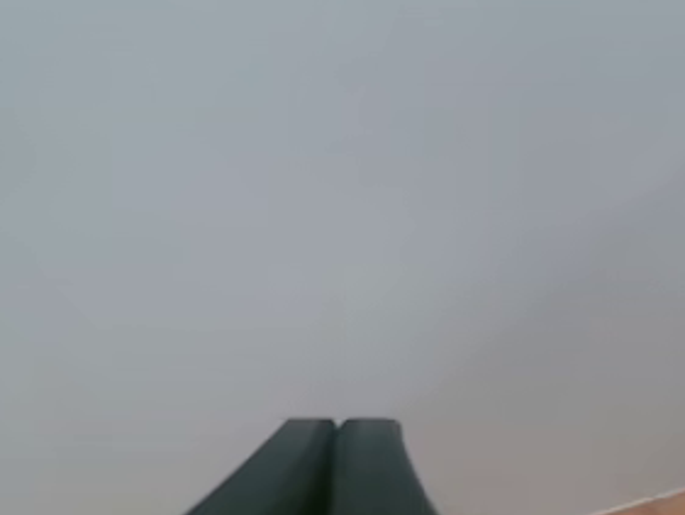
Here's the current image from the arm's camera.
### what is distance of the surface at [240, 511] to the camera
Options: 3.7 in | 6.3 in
3.7 in

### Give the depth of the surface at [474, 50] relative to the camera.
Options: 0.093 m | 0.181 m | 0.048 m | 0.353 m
0.353 m

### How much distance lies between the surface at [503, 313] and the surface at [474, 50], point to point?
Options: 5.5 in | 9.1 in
5.5 in

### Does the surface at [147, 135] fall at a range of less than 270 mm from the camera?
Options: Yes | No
No

